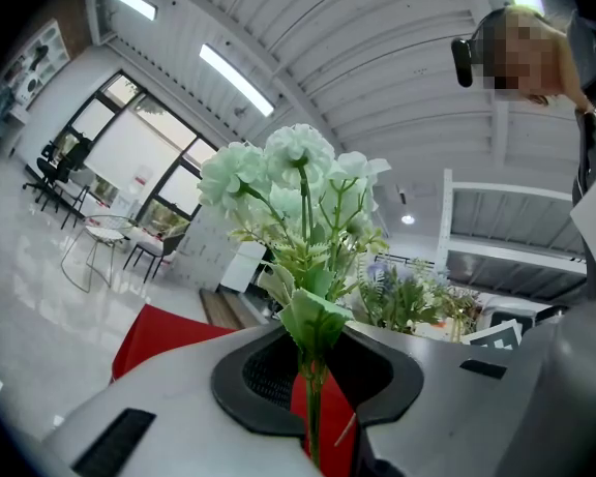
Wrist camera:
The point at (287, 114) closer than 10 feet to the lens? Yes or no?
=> yes
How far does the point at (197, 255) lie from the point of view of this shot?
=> roughly 7.6 feet
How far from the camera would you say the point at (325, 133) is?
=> roughly 5.9 feet
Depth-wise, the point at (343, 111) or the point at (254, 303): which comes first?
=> the point at (343, 111)
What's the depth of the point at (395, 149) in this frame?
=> roughly 5.4 feet
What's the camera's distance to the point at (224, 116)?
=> roughly 7.9 feet
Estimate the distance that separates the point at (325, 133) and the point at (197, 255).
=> roughly 8.5 feet
